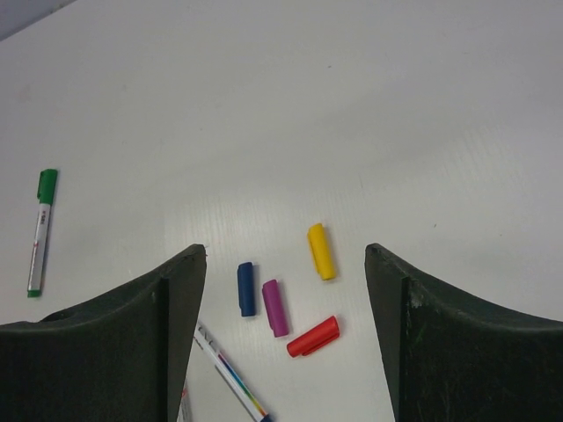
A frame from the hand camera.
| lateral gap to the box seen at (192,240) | not in view |
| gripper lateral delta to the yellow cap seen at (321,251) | 1 in to the right |
